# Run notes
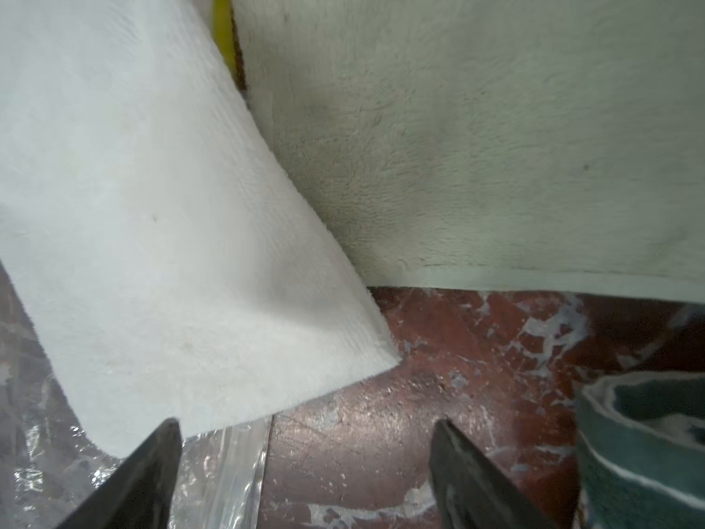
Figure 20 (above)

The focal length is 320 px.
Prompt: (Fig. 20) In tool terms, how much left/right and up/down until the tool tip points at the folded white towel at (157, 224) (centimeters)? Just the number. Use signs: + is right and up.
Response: (-6.3, 3.9)

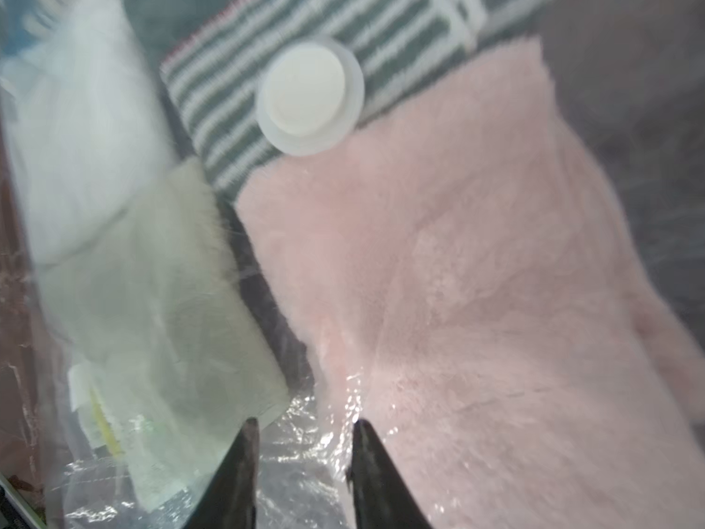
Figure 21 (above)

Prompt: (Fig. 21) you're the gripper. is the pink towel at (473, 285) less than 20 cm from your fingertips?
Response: yep

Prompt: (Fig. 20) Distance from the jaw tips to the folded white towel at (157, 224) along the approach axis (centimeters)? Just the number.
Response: 5.9

